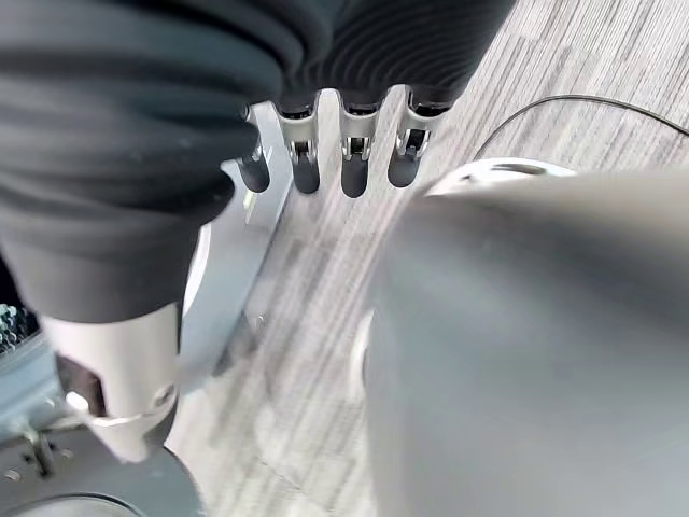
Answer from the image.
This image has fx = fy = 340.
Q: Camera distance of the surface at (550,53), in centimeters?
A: 48.6
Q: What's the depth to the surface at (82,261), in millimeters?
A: 50
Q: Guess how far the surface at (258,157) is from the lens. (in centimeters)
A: 12.8
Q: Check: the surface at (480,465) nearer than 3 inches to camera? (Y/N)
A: N.
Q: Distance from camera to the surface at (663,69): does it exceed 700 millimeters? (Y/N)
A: N.
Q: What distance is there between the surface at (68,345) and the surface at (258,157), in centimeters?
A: 9.2
